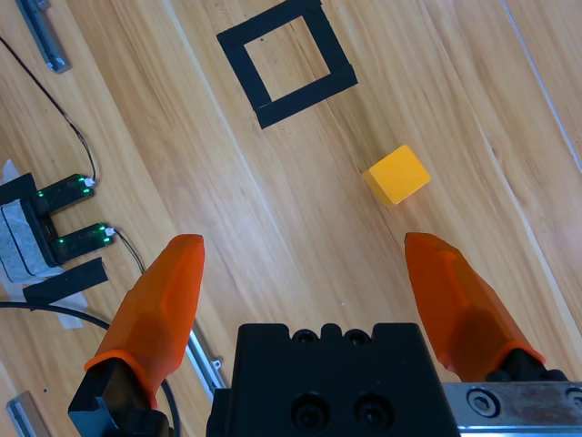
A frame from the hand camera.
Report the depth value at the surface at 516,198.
Roughly 338 millimetres from the viewpoint.
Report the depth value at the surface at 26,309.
Roughly 358 millimetres from the viewpoint.
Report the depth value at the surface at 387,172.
Roughly 298 millimetres from the viewpoint.
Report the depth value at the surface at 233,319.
Roughly 353 millimetres from the viewpoint.
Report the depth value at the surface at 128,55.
Roughly 346 millimetres from the viewpoint.
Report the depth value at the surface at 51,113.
Roughly 351 millimetres from the viewpoint.
